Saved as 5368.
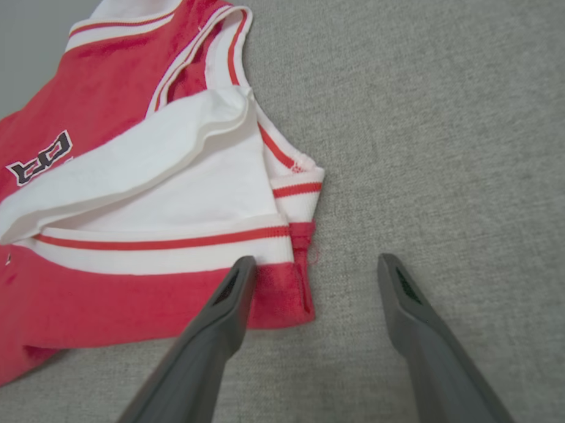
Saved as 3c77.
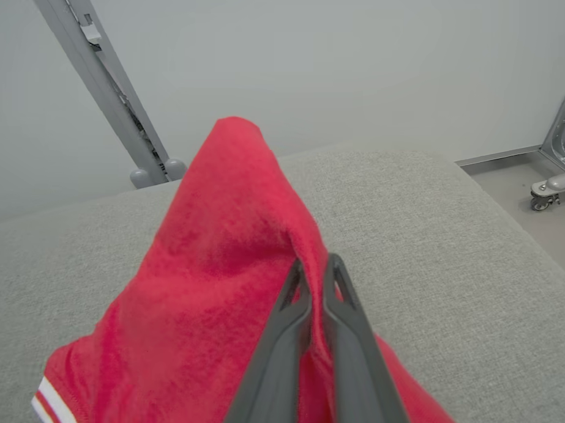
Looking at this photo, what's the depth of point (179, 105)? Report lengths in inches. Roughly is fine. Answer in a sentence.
The depth is 23 inches.
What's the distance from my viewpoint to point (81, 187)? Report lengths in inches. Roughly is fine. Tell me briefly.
About 26 inches from the camera.
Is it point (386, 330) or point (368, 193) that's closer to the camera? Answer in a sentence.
Pretty sure it's point (386, 330).
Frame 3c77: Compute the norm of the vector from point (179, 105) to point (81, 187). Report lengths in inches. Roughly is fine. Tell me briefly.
11 inches
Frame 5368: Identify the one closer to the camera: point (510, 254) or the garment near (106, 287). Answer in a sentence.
That would be point (510, 254).
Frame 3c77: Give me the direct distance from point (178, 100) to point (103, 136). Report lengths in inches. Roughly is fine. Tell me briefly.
Around 6 inches.
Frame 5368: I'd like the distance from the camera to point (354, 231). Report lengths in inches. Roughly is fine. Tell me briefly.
About 4 inches from the camera.
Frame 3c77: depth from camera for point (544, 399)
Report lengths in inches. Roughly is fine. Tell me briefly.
6 inches, roughly.
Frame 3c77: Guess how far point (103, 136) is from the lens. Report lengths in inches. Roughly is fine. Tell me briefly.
Looks like 24 inches.
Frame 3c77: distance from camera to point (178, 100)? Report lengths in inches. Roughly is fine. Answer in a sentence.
I'd say 23 inches.
